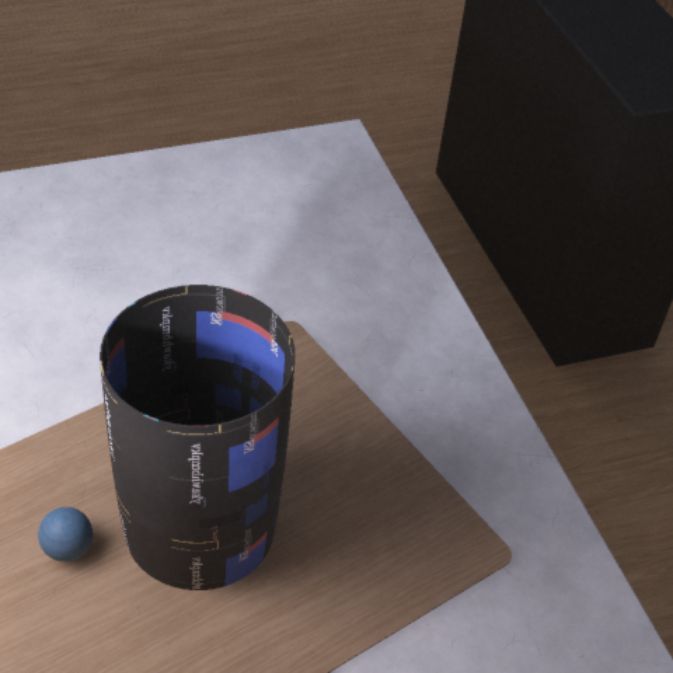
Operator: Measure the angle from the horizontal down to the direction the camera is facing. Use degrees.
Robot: 46°
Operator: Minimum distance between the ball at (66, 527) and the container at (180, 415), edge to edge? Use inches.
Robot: 0.9 inches
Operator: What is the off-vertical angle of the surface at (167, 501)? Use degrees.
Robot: 1°
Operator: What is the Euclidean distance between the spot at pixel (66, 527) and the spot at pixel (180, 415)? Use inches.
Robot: 5.1 inches
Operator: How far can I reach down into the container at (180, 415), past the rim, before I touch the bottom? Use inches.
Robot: 7.9 inches
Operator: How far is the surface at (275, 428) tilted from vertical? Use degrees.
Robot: 1°
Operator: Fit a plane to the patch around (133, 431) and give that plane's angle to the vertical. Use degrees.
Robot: 0°
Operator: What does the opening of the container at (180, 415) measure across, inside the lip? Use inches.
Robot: 5.2 inches
